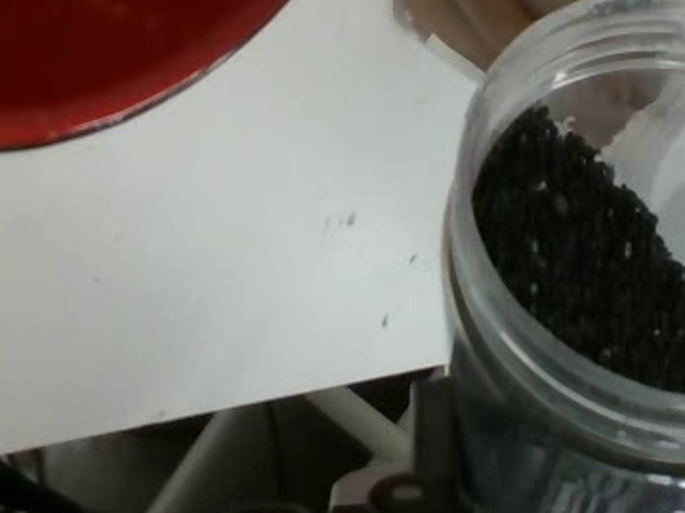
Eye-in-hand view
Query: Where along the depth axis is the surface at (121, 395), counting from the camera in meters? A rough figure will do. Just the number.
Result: 0.45
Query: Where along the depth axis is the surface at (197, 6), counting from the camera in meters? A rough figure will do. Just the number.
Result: 0.25
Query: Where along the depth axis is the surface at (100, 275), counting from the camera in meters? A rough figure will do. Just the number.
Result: 0.39
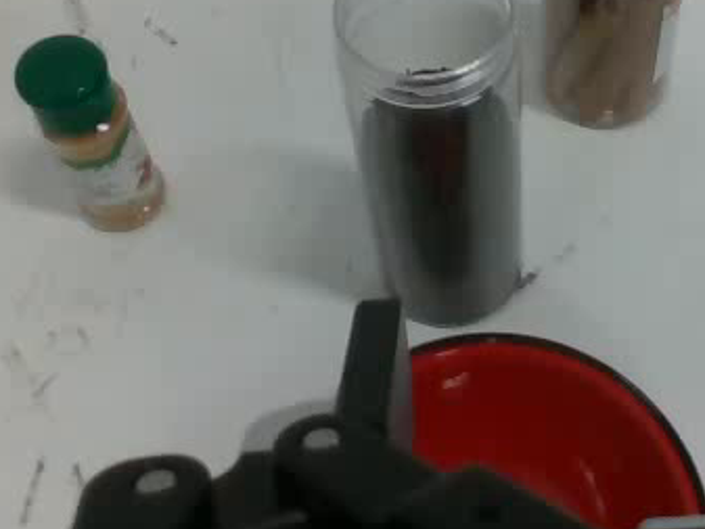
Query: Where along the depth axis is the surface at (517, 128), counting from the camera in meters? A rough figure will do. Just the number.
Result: 0.46
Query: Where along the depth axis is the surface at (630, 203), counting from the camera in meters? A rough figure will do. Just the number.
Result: 0.57
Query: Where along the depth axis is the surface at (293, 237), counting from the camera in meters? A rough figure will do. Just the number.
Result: 0.58
